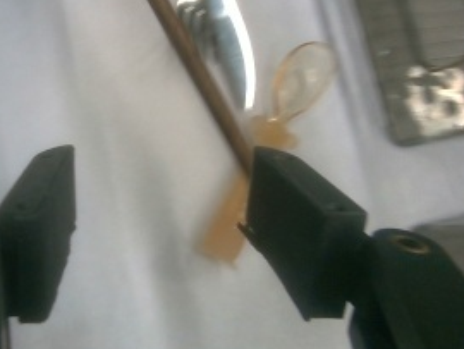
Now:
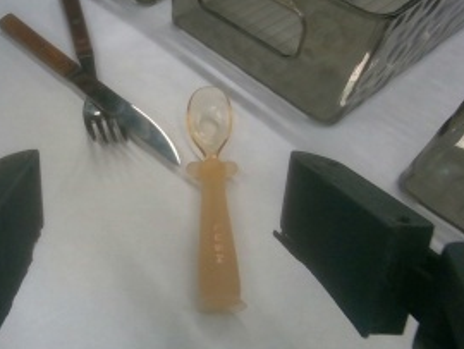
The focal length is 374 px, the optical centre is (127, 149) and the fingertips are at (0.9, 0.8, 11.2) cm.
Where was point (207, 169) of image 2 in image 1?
[268, 131]
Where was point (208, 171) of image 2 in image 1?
[269, 134]
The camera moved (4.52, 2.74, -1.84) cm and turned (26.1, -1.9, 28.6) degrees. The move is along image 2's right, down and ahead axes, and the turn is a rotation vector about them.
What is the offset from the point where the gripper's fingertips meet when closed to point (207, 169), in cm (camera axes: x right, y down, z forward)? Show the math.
Match in image 1: (268, 131)
Lens distortion: small
Without the rotation = (268, 131) rotated by (-26.1, 1.9, -28.6) degrees = (304, 227)
Parallax in x = 304 - 207 = 97 px
Pixels from centre = 304 - 127 = 177 px
Depth = (focal length * move right - pixels from centre * move ahead) / parallax = (374 * 4.52 - 177 * (-1.84)) / 97 = (1690.48 - (-325.68)) / 97 = 2016.16 / 97 = 20.8 cm
Right of the camera = (x - centre x) * depth / focal length = (207 - 127) * 20.8 / 374 = 4.4 cm
Down from the camera = (y - centre y) * depth / focal length = (169 - 149) * 20.8 / 374 = 1.1 cm
From the fingertips = (right, down, depth) - fingertips = (4.4, 1.1, 20.8) - (0.9, 0.8, 11.2) = (3.5, 0.3, 9.6) cm
Between the fingers? no
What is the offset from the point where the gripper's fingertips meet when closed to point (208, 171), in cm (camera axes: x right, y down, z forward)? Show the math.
Match in image 1: (269, 134)
Lens distortion: small
Without the rotation = (269, 134) rotated by (-26.1, 1.9, -28.6) degrees = (307, 230)
Parallax in x = 307 - 208 = 99 px
Pixels from centre = 307 - 127 = 180 px
Depth = (focal length * move right - pixels from centre * move ahead) / parallax = (374 * 4.52 - 180 * (-1.84)) / 99 = (1690.48 - (-331.2)) / 99 = 2021.68 / 99 = 20.4 cm
Right of the camera = (x - centre x) * depth / focal length = (208 - 127) * 20.4 / 374 = 4.4 cm
Down from the camera = (y - centre y) * depth / focal length = (171 - 149) * 20.4 / 374 = 1.2 cm
From the fingertips = (right, down, depth) - fingertips = (4.4, 1.2, 20.4) - (0.9, 0.8, 11.2) = (3.5, 0.4, 9.2) cm
Between the fingers? no
